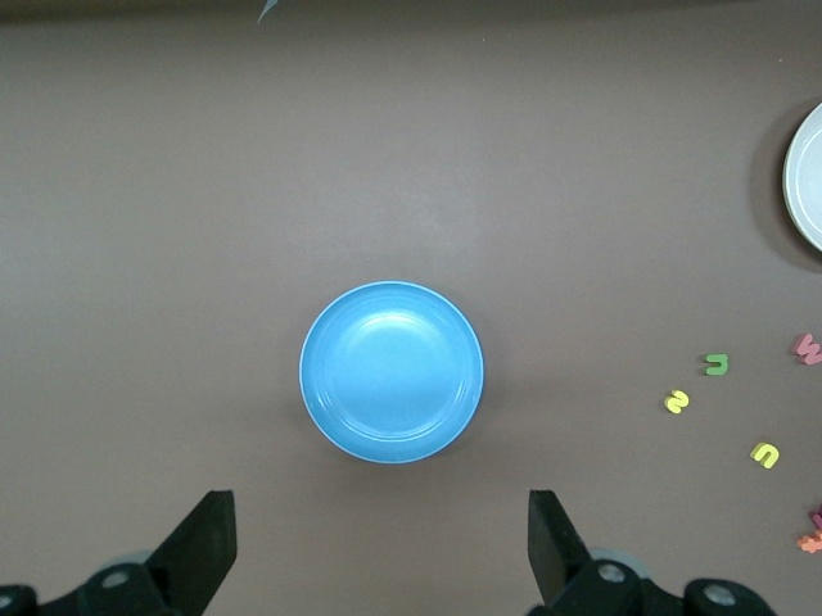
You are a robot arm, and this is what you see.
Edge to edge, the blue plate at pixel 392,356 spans twenty centimetres.
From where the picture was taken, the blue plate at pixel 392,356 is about fifty-five centimetres away.
